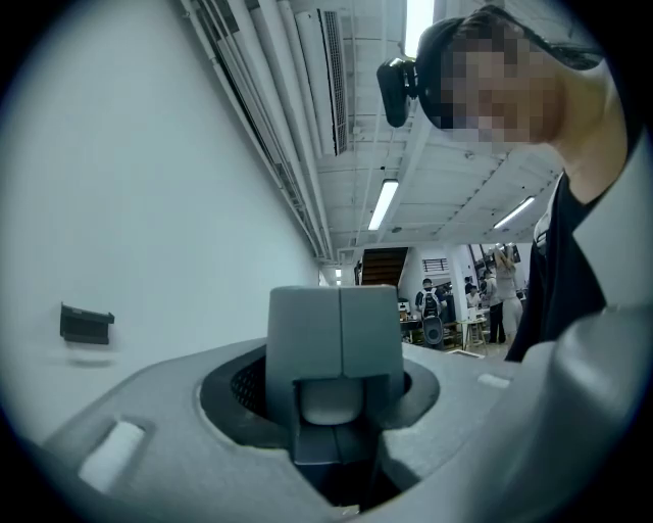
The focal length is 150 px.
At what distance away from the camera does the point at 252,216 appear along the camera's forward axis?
4.139 ft

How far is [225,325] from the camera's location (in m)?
0.84

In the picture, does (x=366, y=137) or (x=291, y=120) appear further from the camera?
(x=366, y=137)

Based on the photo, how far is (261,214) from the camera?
1427mm

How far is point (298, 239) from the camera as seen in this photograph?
8.751ft

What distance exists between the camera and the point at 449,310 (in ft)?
10.52

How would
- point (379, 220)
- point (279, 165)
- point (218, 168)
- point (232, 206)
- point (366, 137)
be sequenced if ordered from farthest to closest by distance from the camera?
point (379, 220) > point (279, 165) > point (366, 137) > point (232, 206) > point (218, 168)

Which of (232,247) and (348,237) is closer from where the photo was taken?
(232,247)

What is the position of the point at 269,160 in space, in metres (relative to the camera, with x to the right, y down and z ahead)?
(-0.525, -0.987, 1.362)

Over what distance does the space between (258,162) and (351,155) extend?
1.09 metres

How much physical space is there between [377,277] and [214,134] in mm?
4299

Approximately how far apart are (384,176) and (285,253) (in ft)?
5.79

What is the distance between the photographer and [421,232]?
11.492ft

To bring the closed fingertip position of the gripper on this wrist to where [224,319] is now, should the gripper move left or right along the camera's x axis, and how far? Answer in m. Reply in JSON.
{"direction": "left", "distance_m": 0.616}

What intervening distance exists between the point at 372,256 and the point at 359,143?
9.626 ft

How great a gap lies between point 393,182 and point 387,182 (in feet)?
0.24

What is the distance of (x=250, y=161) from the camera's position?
1192mm

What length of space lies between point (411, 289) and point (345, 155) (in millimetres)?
3664

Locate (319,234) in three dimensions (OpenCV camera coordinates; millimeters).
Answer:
(-39, -450, 2852)

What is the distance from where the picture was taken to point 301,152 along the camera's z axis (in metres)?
1.39

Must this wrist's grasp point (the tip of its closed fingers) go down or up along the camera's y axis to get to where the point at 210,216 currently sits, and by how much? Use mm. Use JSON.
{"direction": "up", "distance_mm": 306}

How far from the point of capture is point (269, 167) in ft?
4.46

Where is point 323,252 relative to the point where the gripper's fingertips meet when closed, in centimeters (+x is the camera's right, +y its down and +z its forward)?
(4.0, -19.0, 360.9)

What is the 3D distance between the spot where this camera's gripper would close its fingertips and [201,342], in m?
0.90

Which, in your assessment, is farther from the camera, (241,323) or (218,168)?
(241,323)

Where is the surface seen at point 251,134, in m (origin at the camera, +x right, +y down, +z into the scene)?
(-0.580, -1.025, 1.000)

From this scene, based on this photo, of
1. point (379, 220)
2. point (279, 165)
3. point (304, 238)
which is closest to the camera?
point (279, 165)
